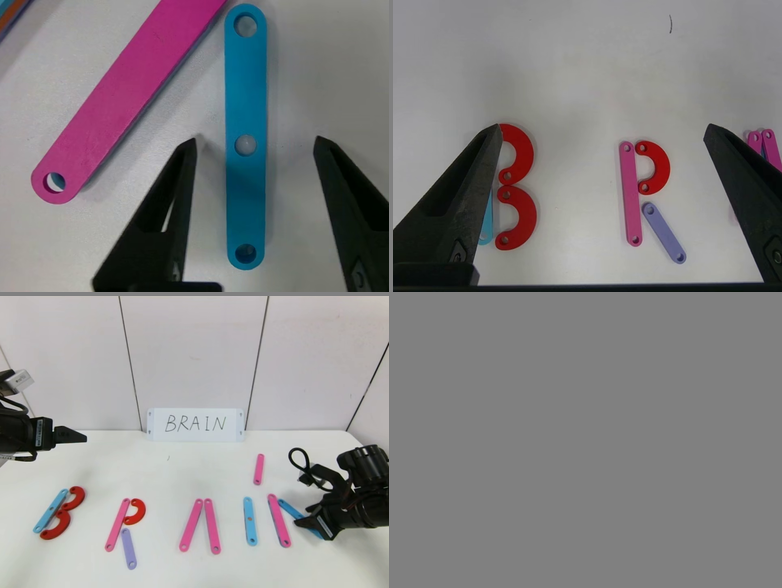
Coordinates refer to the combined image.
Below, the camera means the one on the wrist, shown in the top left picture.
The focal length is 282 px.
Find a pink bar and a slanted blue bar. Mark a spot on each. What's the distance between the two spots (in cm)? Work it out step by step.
Pink bar: at (127, 99), depth ≈ 11.6 cm
Slanted blue bar: at (245, 129), depth ≈ 12.4 cm
Gap in the image plane ≈ 5.0 cm
Depth gap = 12.4 - 11.6 = 0.8 cm
Straight-line distance = sqrt(gap in the image plane^2 + depth gap^2) = sqrt(5.0^2 + 0.8^2) = 5.1 cm
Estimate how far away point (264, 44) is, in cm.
11.9
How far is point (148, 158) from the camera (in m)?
0.132
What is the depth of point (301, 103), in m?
0.131
